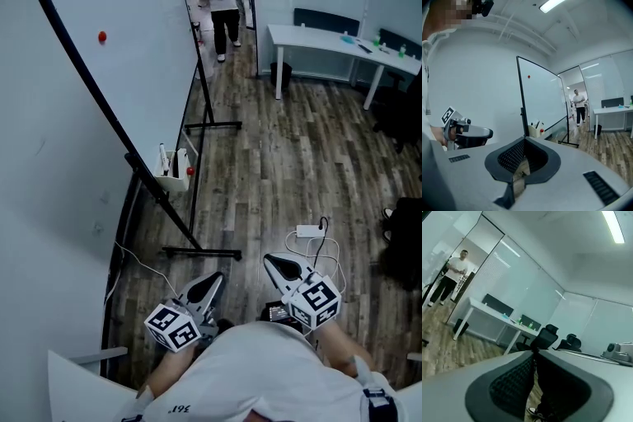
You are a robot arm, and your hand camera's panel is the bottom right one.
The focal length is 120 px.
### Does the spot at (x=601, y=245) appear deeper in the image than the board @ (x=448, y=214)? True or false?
True.

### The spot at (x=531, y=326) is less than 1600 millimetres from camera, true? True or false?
False.

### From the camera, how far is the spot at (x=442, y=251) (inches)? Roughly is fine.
26 inches.

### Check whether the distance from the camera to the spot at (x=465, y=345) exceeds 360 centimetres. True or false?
False.

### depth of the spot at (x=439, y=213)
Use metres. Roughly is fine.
0.26 metres.

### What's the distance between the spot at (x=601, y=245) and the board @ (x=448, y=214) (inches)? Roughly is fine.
140 inches.

